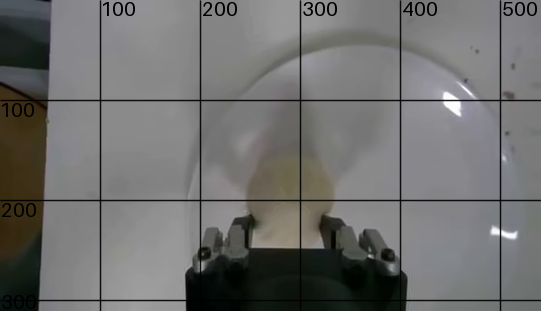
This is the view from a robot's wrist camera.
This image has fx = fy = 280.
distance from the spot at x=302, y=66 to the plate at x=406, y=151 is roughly 13 cm
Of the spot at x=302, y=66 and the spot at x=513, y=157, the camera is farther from the spot at x=513, y=157.
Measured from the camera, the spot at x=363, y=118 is 27 cm away.
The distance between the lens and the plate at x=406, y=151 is 28 cm.
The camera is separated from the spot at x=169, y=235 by 26 cm.
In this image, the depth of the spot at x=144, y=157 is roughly 26 cm.
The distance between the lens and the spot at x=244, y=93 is 26 cm.
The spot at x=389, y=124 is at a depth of 27 cm.
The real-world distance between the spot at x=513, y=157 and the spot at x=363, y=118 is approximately 18 cm.
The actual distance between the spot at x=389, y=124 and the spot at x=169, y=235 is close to 24 cm.
